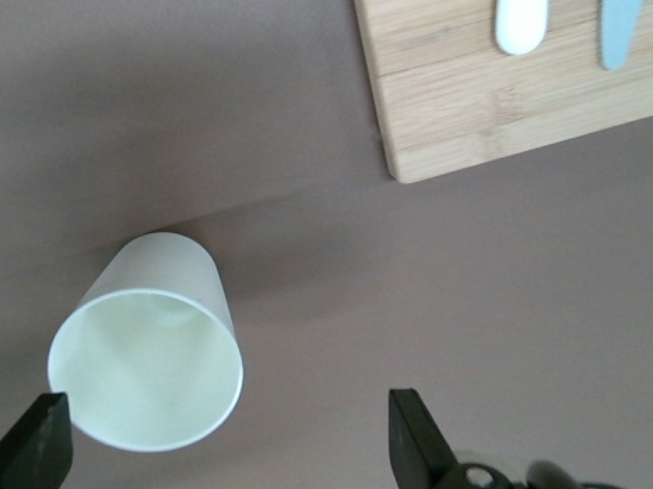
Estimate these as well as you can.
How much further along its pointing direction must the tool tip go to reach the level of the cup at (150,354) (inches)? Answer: That'd be 4.0 in.
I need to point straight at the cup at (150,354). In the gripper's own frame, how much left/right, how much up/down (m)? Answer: In the end effector's frame, pointing the fingers straight at the cup at (150,354) calls for a shift of 0.045 m to the left and 0.027 m down.
